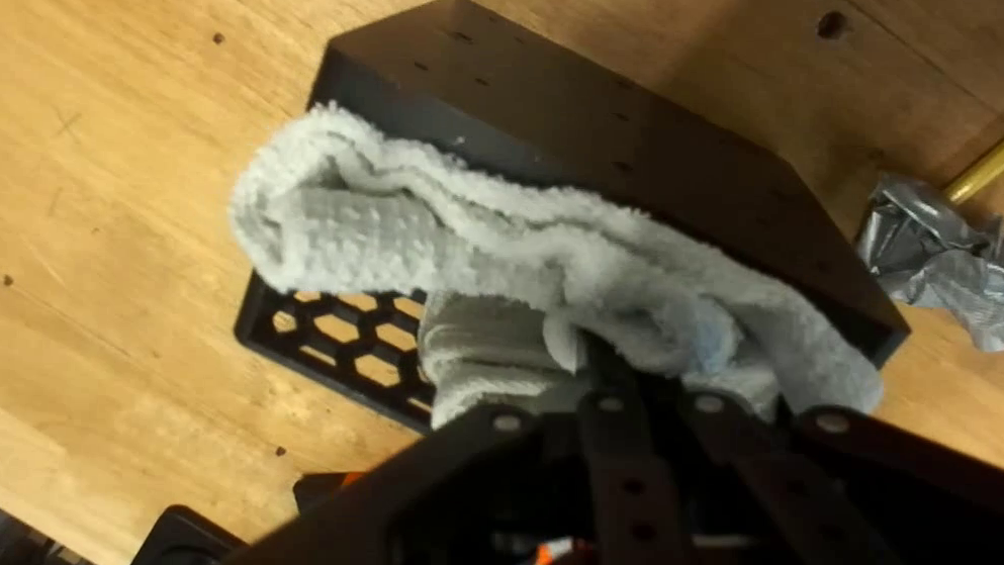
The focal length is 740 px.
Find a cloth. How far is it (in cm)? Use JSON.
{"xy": [364, 214], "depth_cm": 13.8}
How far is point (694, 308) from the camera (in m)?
0.14
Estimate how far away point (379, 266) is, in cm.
13.7
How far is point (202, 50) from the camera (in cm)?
29.4
